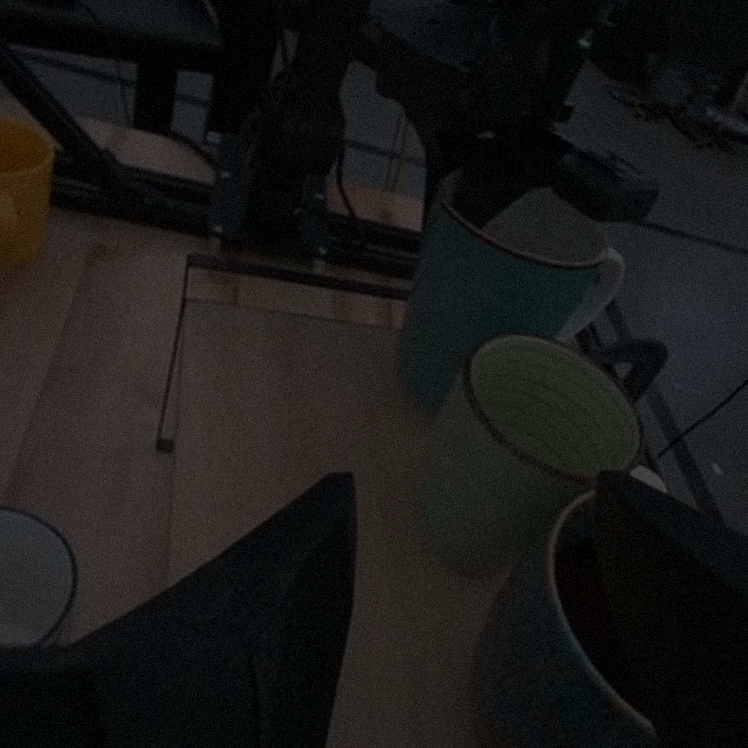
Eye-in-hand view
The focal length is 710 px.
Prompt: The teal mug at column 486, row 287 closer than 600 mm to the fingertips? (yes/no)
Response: yes

